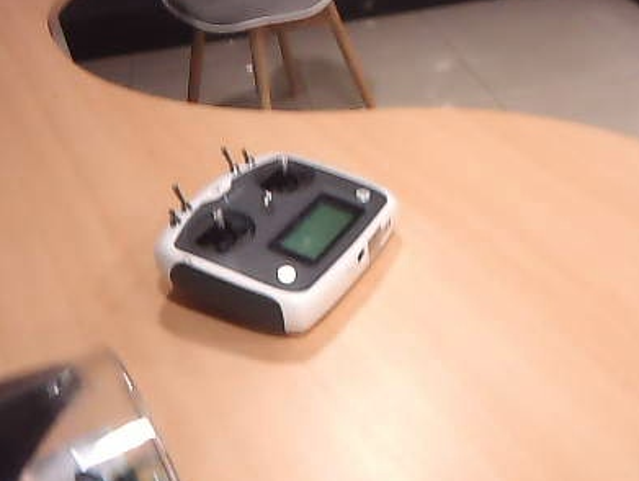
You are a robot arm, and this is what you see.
Depth of pixel <260, 370> from the viewer?

55.0 centimetres.

What's nearer the camera in this picture, pixel <348, 427> or pixel <193, 257>?

Pixel <348, 427>.

Please tell me the depth of pixel <420, 35> as seen from the camera.

322.0 centimetres.

Camera-to-pixel <149, 336> range?

59.6 centimetres.

Measure pixel <250, 319> to pixel <262, 370>, straight line.

4.4 centimetres.

How far does pixel <262, 370> lie from the point of view of this shot?

54.9 centimetres.

